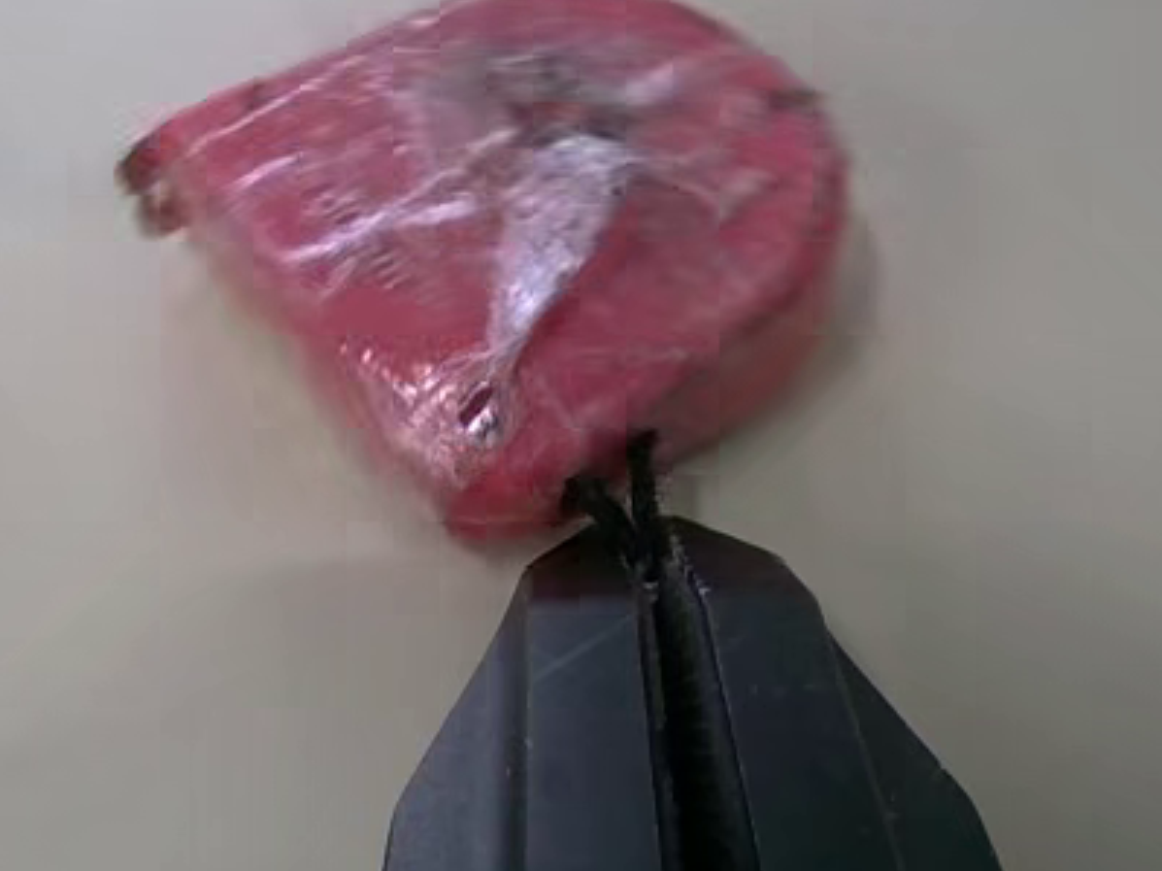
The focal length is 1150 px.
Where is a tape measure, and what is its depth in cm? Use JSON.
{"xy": [516, 225], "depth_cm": 10.1}
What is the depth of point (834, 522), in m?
0.10
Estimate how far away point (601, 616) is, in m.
0.08
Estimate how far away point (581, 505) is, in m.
0.09
